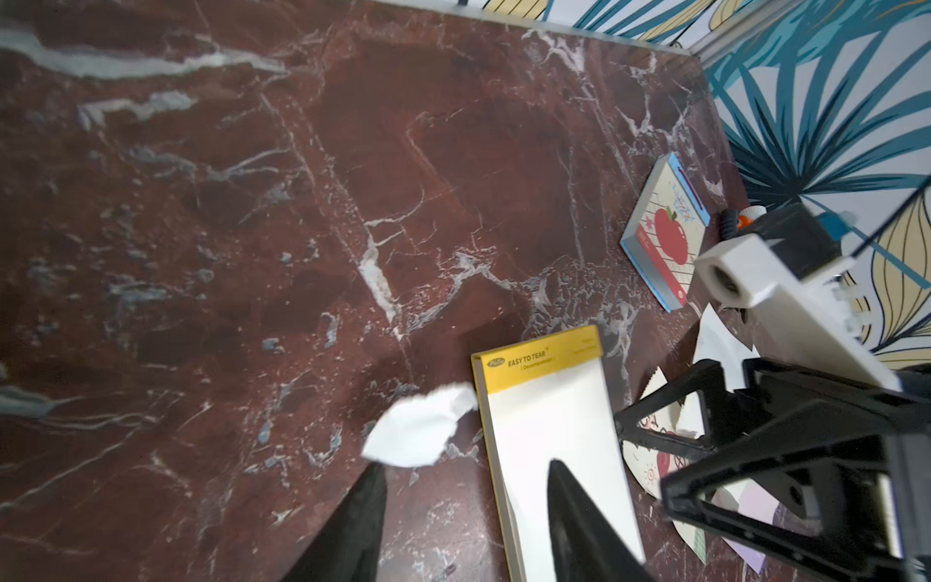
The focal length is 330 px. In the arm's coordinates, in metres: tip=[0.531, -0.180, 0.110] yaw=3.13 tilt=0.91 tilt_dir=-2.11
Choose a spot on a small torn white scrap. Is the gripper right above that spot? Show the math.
Small torn white scrap: at (418, 428)
Where the gripper would land: (376, 440)
Gap right in the image ~ 0.022 m
Gap up in the image ~ 0.004 m
Image right, in the arm's axes = (cos(yaw), sin(yaw)) = (cos(3.13), sin(3.13)) = (-1.000, 0.012)
Image up, in the arm's axes = (-sin(yaw), cos(yaw)) = (-0.012, -1.000)
Move = gap right * image right + gap up * image up = 0.022 * (-1.000, 0.012) + 0.004 * (-0.012, -1.000) = (-0.022, -0.004) m
Goal = tip + move = (0.531, -0.180) + (-0.022, -0.004) = (0.509, -0.184) m
Length of the move = sqrt((-0.022)**2 + (-0.004)**2) = 0.022 m
Lined up (within 0.02 m)? 0.022 >= 0.02, so no
